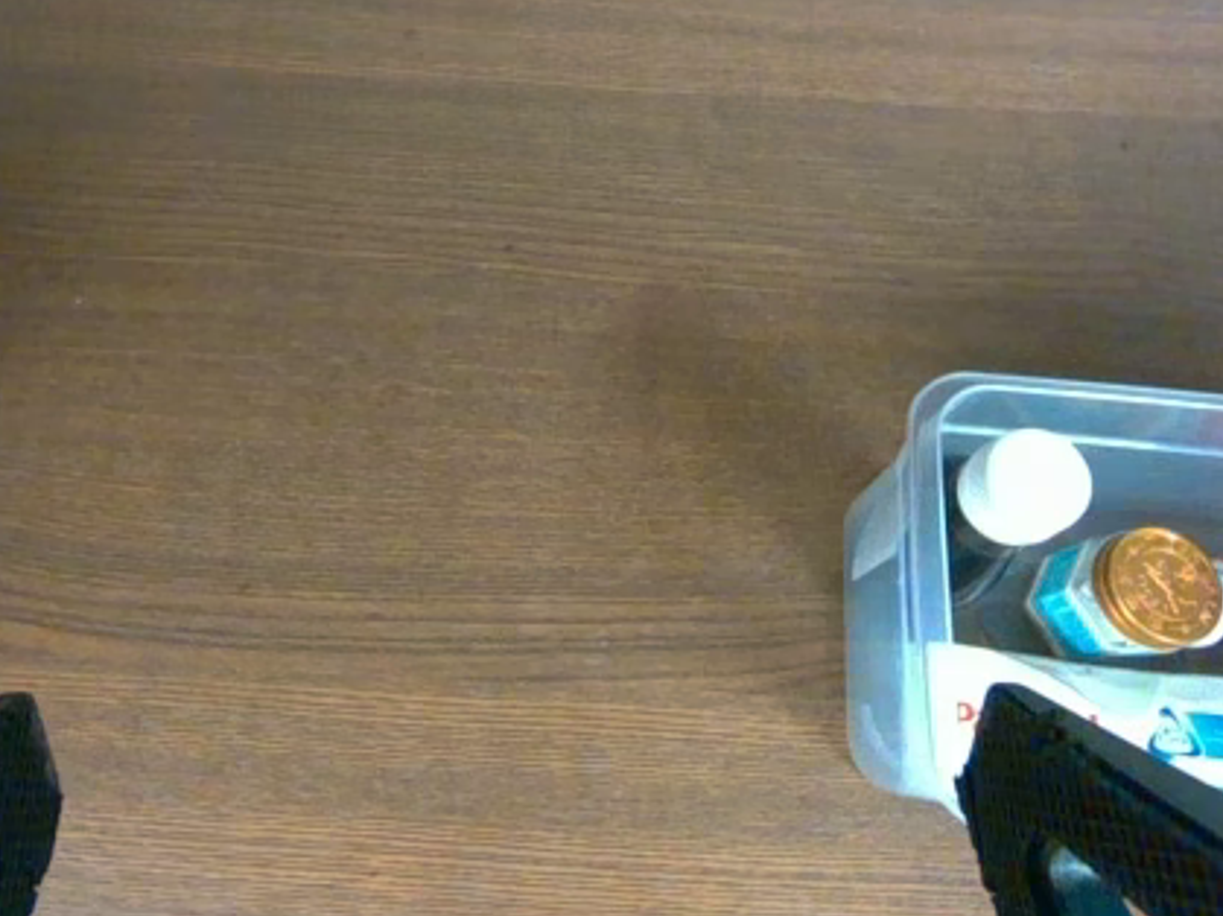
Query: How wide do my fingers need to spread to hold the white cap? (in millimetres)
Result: About 36 mm.
